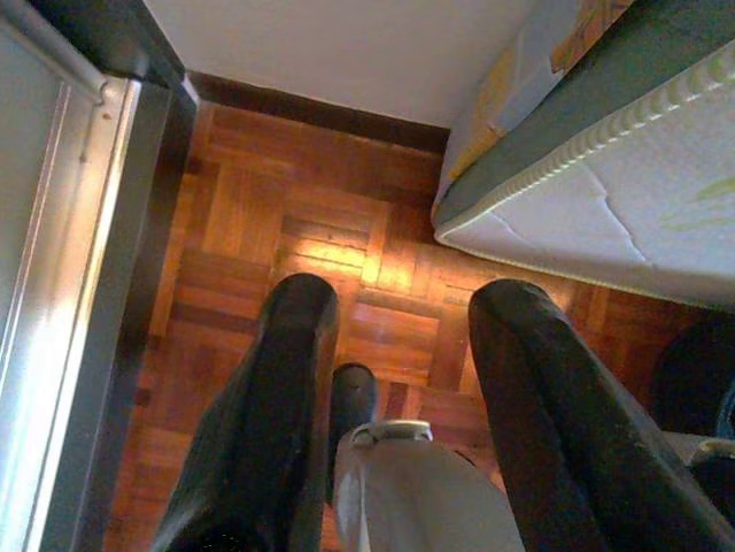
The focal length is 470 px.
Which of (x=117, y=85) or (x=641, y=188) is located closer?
(x=641, y=188)

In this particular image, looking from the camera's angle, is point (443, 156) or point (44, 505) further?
point (443, 156)

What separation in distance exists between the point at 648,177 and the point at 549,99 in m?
0.076

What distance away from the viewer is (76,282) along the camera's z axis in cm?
51.2

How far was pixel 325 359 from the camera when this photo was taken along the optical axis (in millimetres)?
84

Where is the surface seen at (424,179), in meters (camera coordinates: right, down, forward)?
(0.082, -0.140, 0.673)

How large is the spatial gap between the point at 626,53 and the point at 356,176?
0.486m

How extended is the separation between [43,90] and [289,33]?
24.5cm

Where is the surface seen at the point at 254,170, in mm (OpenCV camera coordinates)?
(-161, -150, 659)

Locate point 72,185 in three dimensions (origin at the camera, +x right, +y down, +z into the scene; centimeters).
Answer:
(-32.7, -10.1, 51.3)

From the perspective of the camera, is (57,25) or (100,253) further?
(100,253)

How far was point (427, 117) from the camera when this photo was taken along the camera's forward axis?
0.602 metres

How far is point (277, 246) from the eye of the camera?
2.160 ft

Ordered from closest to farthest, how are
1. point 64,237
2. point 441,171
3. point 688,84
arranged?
point 688,84 → point 64,237 → point 441,171

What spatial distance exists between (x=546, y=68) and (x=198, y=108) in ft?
1.726

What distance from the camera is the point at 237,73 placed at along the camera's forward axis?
575 millimetres

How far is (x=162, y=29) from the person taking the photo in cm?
48.7

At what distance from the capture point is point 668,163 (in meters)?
0.210

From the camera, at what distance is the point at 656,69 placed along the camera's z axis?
178mm

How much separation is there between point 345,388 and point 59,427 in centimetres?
33.4

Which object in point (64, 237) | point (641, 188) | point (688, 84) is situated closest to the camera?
point (688, 84)

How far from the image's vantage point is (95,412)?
1.721 ft

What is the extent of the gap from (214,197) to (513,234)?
418mm
